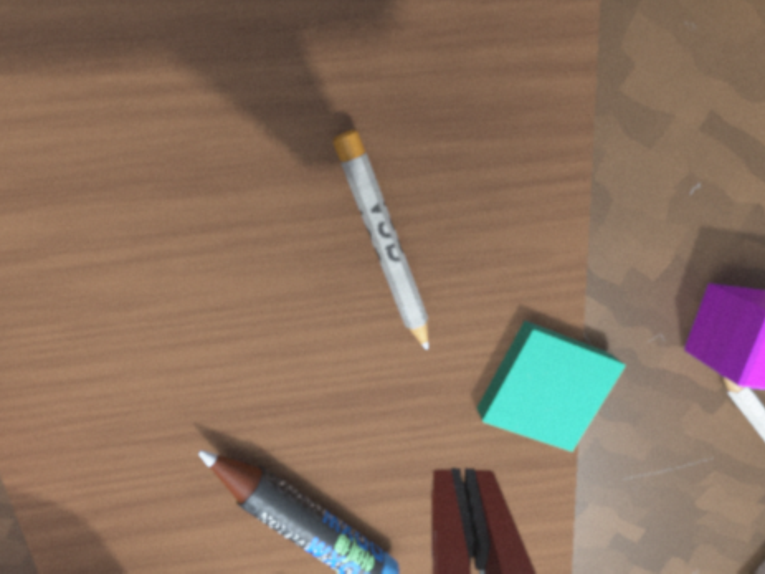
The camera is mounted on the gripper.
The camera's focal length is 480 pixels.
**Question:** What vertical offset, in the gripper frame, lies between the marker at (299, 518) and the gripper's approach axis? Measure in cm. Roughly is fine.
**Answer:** down by 9

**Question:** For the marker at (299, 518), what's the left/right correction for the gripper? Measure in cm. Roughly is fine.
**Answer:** left by 5

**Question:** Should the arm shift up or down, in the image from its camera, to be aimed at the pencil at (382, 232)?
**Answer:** up

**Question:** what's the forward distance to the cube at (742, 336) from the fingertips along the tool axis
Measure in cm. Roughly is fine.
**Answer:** 7

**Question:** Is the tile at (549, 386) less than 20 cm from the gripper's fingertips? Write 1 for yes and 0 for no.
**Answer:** 1

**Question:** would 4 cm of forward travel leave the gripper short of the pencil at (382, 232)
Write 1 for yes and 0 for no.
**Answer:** 1

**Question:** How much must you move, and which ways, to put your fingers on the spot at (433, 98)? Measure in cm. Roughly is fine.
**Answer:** left by 0, up by 7 and forward by 10

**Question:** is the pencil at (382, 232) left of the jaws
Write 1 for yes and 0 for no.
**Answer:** 1

